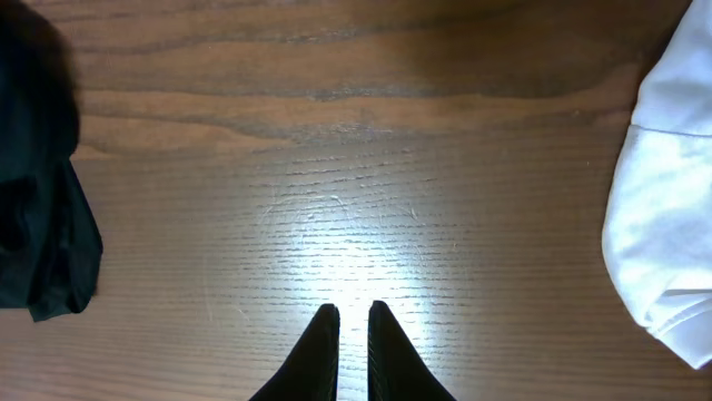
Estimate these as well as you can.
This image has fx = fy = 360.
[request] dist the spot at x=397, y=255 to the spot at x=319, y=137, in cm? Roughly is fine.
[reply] 7cm.
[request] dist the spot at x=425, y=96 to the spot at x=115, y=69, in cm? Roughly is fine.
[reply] 16cm.
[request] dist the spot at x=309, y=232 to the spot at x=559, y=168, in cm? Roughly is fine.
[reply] 13cm.
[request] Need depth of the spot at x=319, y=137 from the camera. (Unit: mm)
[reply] 177mm.
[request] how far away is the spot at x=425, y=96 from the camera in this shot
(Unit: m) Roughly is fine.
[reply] 0.16m.
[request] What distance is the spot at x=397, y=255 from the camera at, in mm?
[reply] 190mm.
